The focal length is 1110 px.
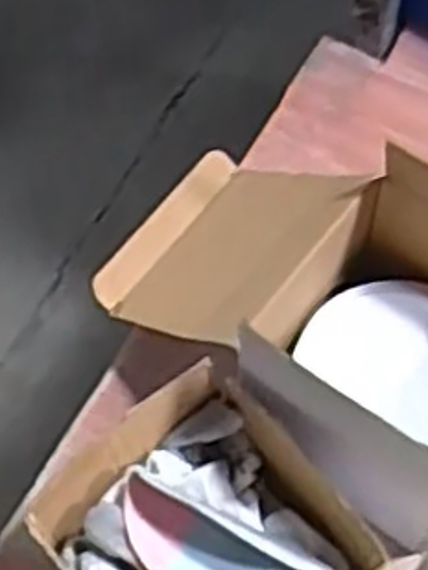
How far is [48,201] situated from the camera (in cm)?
165.2

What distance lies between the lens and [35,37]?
5.847 ft

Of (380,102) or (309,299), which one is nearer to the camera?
(309,299)

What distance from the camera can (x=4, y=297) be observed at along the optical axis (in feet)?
5.148

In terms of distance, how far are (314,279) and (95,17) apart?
1254 millimetres

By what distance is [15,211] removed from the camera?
1.644m

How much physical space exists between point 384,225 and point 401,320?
0.193 feet

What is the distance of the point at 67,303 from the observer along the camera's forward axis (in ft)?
5.150

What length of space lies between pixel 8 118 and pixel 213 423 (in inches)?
47.45

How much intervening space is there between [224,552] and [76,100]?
1255mm

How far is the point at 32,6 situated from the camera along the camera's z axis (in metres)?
1.805

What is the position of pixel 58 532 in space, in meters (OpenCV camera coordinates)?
(-0.085, 0.135, 0.597)

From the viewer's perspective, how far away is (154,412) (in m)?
0.591

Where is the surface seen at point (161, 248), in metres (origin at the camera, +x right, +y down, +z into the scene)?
(-0.032, -0.022, 0.692)

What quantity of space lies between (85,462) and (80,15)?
1.329m

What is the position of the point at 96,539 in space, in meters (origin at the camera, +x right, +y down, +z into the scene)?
(-0.061, 0.133, 0.571)

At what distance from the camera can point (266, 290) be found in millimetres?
595

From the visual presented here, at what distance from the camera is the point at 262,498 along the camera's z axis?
2.076 feet

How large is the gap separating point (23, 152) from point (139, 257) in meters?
1.053
